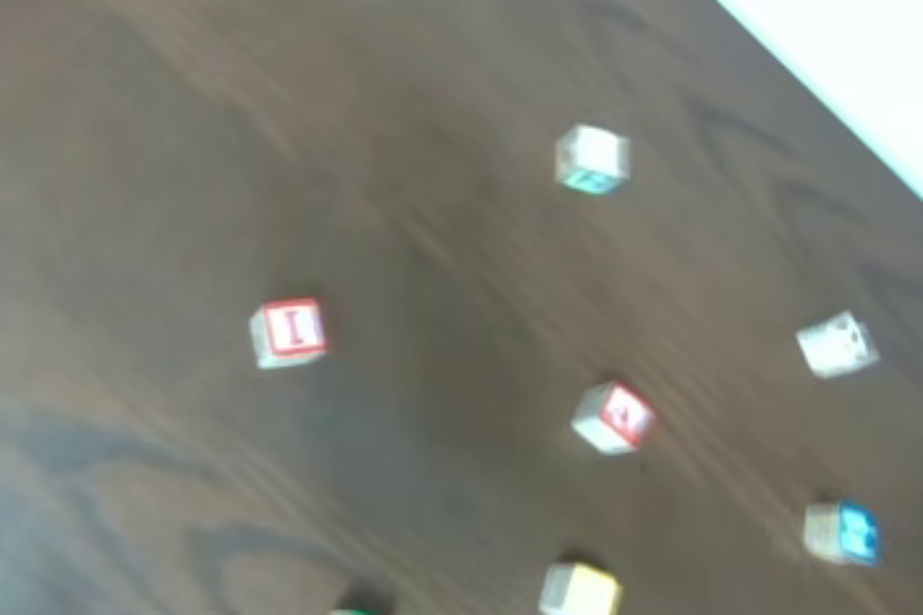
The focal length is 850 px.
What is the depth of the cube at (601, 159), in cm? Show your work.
Actual size ≈ 4.6 cm
Edges: (558, 159), (628, 159)
Apparent size = 628 − 558 = 70 px
Depth = focal length × actual size ÷ apparent size = 850 × 4.6 ÷ 70 = 55.9 cm
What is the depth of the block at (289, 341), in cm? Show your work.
Actual size ≈ 3.4 cm
Edges: (283, 303), (293, 365)
Apparent size = √((293 − 283)² + (365 − 303)²) = 63 px
Depth = focal length × actual size ÷ apparent size = 850 × 3.4 ÷ 63 = 45.9 cm
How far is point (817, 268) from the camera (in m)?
0.657
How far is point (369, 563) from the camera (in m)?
0.483
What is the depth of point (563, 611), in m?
0.491
